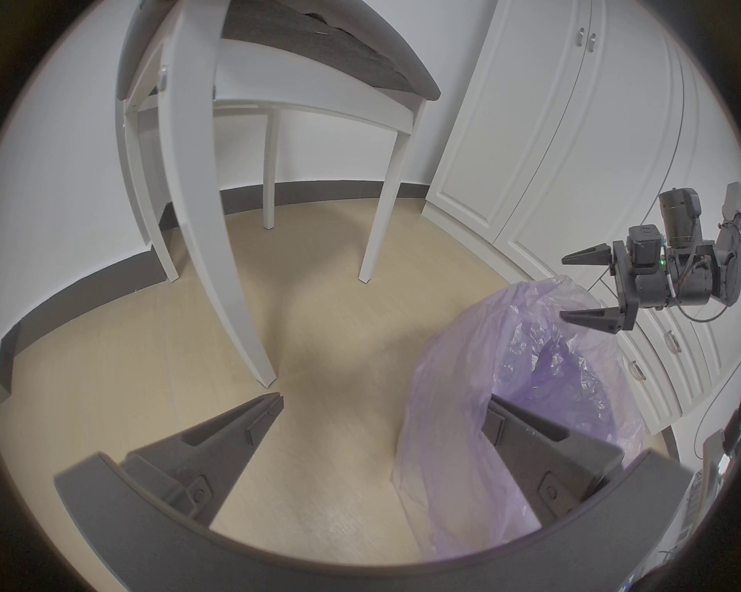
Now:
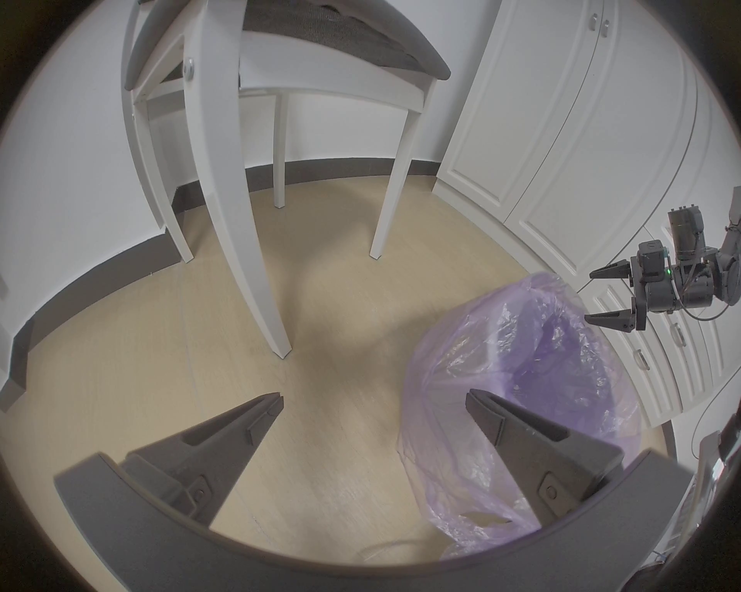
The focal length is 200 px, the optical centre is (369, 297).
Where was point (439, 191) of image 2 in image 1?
[428, 214]
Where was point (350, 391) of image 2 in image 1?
[338, 422]
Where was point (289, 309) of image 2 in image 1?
[274, 335]
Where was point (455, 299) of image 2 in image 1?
[447, 322]
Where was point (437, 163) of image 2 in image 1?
[426, 186]
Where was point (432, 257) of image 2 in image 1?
[421, 279]
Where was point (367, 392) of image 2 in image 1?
[357, 422]
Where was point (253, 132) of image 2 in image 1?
[245, 151]
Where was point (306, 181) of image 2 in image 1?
[295, 202]
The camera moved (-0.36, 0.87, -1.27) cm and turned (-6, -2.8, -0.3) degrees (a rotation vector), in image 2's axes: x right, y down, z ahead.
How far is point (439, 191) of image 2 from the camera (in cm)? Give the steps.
In image 1: (428, 214)
Lens distortion: too large to triangulate
Depth: about 89.5 cm
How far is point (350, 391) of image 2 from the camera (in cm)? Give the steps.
In image 1: (338, 422)
Lens distortion: too large to triangulate
Depth: about 31.6 cm
